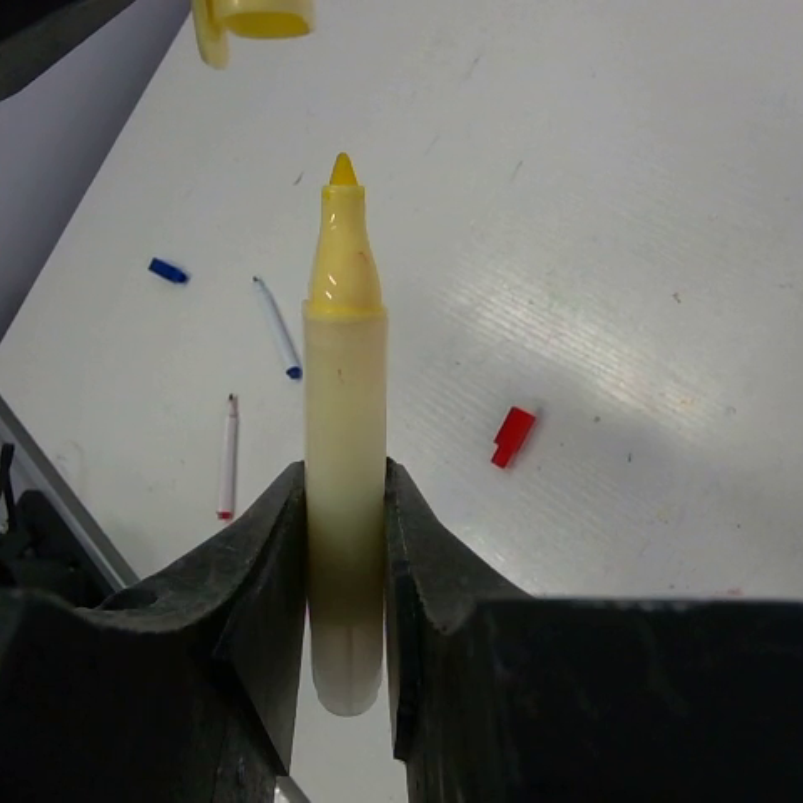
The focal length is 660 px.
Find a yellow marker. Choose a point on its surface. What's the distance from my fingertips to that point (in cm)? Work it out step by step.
Where the fingertips would meet: pixel (345, 479), depth ~ 14.9 cm
Yellow marker: pixel (343, 308), depth ~ 10.5 cm
Ahead = object depth - fingertip depth = 10.5 - 14.9 = -4.4 cm
Right of the fingertips ~ 0.1 cm
Down from the fingertips ~ -3.3 cm
Total distance = sqrt(ahead**2 + right**2 + down**2) = sqrt((-4.4)**2 + 0.1**2 + (-3.3)**2) = 5.5 cm
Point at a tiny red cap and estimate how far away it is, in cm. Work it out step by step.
Location: (517, 425)
Opposite edges: (498, 466), (524, 412)
Size in the image = sqrt((524 - 498)**2 + (466 - 412)**2) = 60 px
True size ~ 3.3 cm
Depth = focal length * true size / size in the image = 660 * 3.3 / 60 = 36.3 cm
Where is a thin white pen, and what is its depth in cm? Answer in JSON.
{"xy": [280, 333], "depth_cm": 46.5}
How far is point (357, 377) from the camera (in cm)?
10.8
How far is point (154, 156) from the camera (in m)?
0.570
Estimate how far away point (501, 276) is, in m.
0.394
